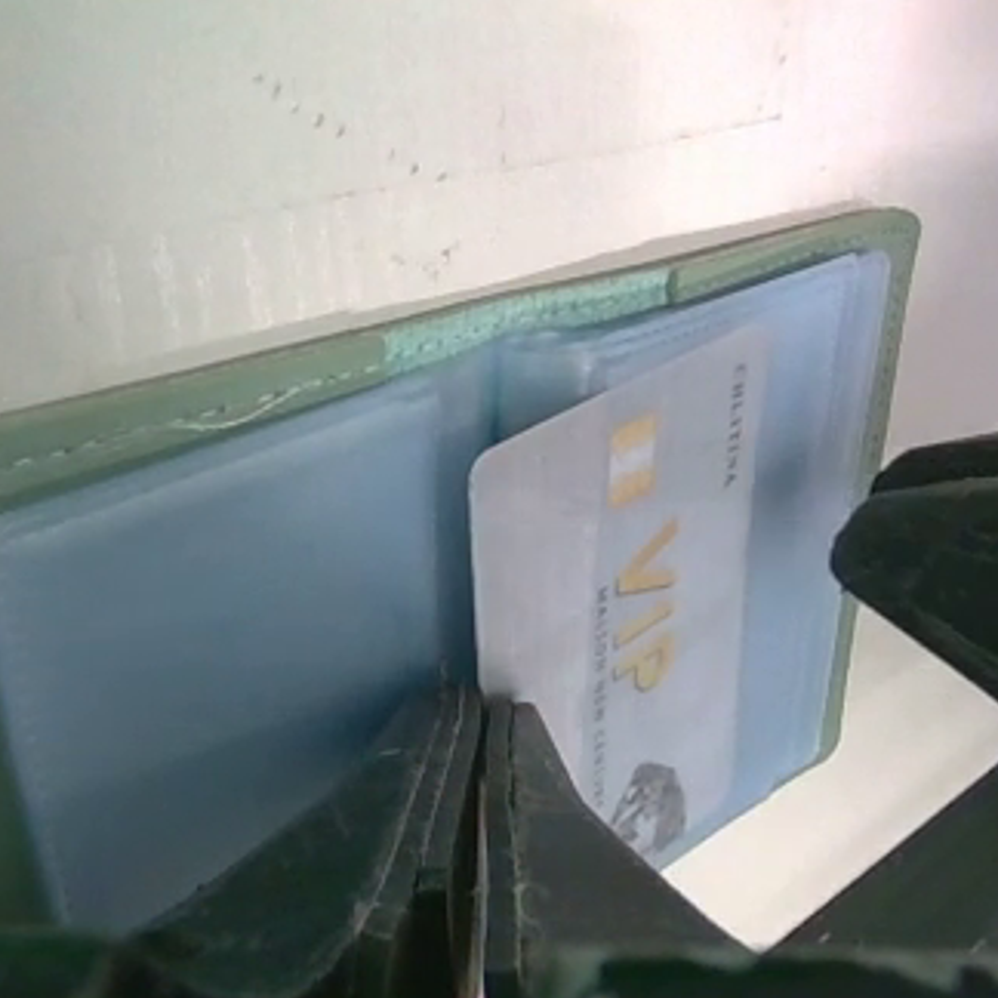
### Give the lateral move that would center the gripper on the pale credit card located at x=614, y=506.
Roughly 0.6 in right.

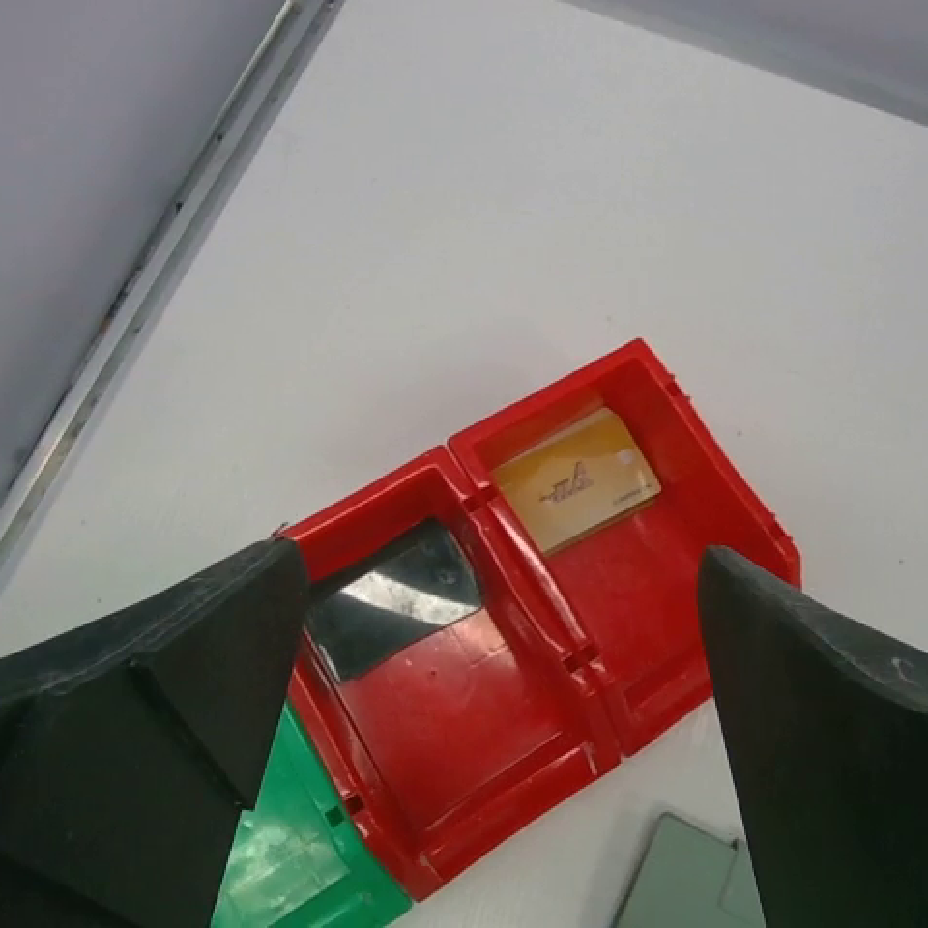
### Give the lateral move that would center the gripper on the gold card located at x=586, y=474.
Roughly 1.8 in right.

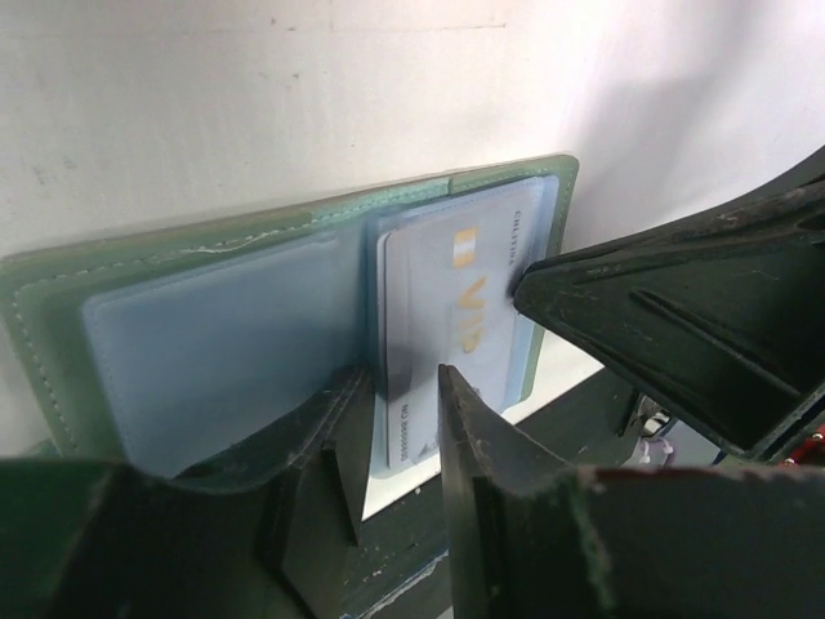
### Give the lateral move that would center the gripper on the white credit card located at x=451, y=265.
Roughly 0.5 in right.

